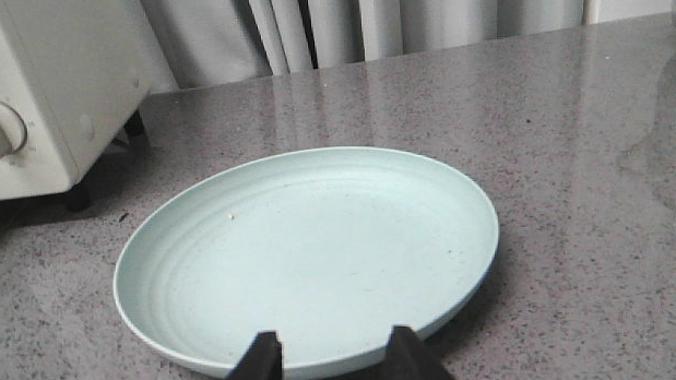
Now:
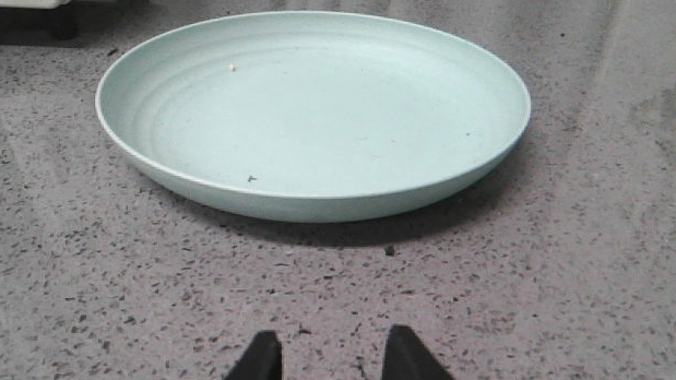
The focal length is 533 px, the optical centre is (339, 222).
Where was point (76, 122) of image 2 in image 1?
[99, 300]
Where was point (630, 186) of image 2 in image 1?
[606, 282]
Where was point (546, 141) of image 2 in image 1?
[523, 245]
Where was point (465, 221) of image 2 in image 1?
[457, 347]
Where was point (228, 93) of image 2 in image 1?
[230, 244]
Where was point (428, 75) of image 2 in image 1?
[407, 194]
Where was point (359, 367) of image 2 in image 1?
out of view
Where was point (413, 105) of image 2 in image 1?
[397, 227]
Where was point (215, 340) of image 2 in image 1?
out of view
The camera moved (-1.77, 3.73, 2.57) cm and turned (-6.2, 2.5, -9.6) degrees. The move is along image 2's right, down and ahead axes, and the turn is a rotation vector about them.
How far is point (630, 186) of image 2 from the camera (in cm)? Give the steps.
Same point in image 1: (606, 282)
Lens distortion: small
With the camera's turn undone = (606, 282) rotated by (6.2, -2.5, 9.6) degrees = (567, 264)
Disparity in y = 264 - 186 = 78 px
Pixels from centre = 264 - 222 = 42 px
Depth = (focal length * move down - pixels from centre * move ahead) / disparity = (533 * 3.73 - 42 * 2.57) / 78 = (1988.09 - 107.94) / 78 = 1880.15 / 78 = 24.1 cm
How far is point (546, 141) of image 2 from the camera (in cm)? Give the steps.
Same point in image 1: (523, 245)
Lens distortion: small
With the camera's turn undone = (523, 245) rotated by (6.2, -2.5, 9.6) degrees = (496, 216)
Disparity in y = 216 - 141 = 75 px
Pixels from centre = 216 - 222 = -6 px
Depth = (focal length * move down - pixels from centre * move ahead) / disparity = (533 * 3.73 - (-6) * 2.57) / 75 = (1988.09 - (-15.42)) / 75 = 2003.51 / 75 = 26.7 cm
